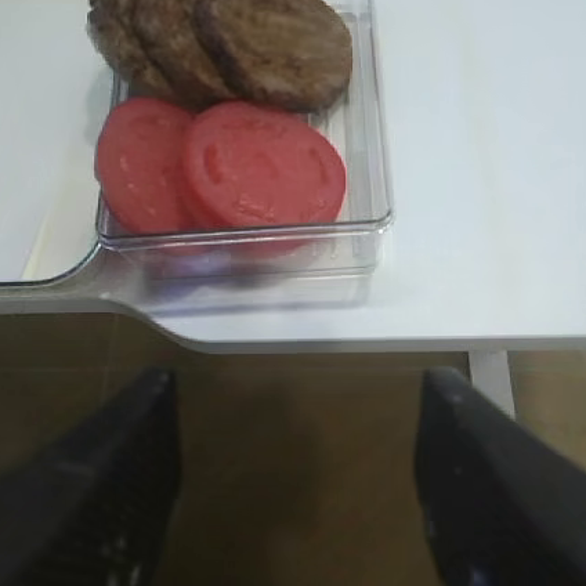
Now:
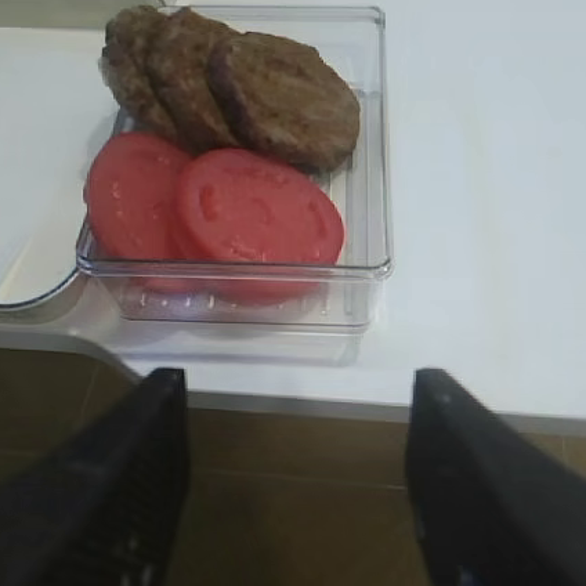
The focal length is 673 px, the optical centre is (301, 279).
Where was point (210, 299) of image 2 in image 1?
[227, 254]
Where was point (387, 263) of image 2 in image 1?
[389, 213]
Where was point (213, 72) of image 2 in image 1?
[200, 24]
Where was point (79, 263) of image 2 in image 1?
[100, 240]
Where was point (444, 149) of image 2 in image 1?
[439, 71]
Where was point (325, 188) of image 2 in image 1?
[324, 128]
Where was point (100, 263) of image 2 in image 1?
[119, 239]
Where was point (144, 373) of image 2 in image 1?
[174, 330]
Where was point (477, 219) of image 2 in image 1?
[475, 143]
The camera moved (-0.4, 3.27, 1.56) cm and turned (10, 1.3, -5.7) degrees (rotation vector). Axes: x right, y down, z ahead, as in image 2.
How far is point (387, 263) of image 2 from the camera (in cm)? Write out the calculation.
Match in image 1: (389, 213)
Lens distortion: small
With the camera's turn undone = (389, 213) rotated by (-10, -1.3, 5.7) degrees = (374, 339)
Shift in y = 339 - 263 = 76 px
Pixels from centre = 339 - 279 = 60 px
Depth = (focal length * move down - pixels from centre * move ahead) / shift = (673 * 3.27 - 60 * 1.56) / 76 = (2200.71 - 93.6) / 76 = 2107.11 / 76 = 27.7 cm
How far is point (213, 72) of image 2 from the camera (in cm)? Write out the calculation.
Match in image 1: (200, 24)
Lens distortion: small
With the camera's turn undone = (200, 24) rotated by (-10, -1.3, 5.7) degrees = (209, 142)
Shift in y = 142 - 72 = 70 px
Pixels from centre = 142 - 279 = -137 px
Depth = (focal length * move down - pixels from centre * move ahead) / shift = (673 * 3.27 - (-137) * 1.56) / 70 = (2200.71 - (-213.72)) / 70 = 2414.43 / 70 = 34.5 cm
